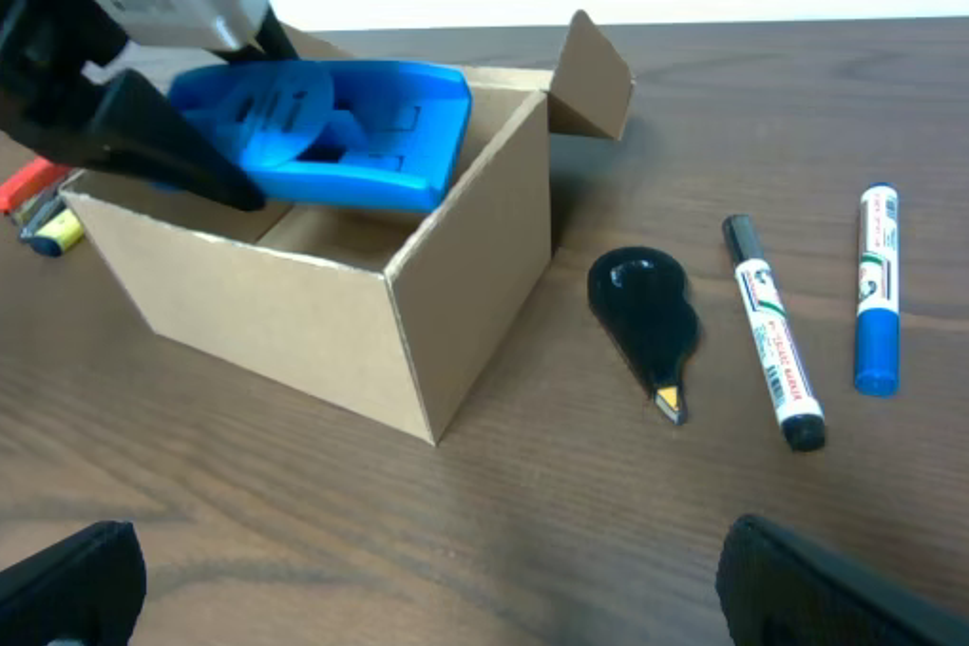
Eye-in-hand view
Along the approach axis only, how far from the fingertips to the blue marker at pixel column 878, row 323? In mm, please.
The blue marker at pixel column 878, row 323 is 168 millimeters ahead.

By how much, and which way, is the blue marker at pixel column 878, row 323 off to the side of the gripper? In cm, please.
Estimate: 19.2 centimeters to the right.

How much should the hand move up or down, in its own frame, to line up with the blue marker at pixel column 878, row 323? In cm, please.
Go 3.0 centimeters down.

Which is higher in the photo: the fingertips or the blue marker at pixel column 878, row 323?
The blue marker at pixel column 878, row 323 is higher in the photo.

